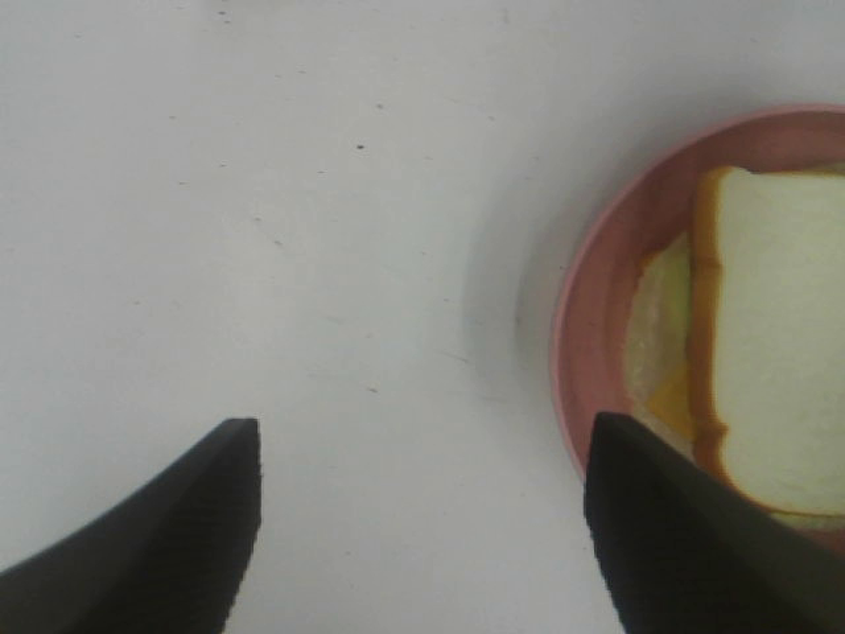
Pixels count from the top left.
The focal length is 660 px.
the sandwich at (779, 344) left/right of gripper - right
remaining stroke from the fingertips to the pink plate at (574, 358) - 157 millimeters
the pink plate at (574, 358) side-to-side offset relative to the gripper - right: 70 millimeters
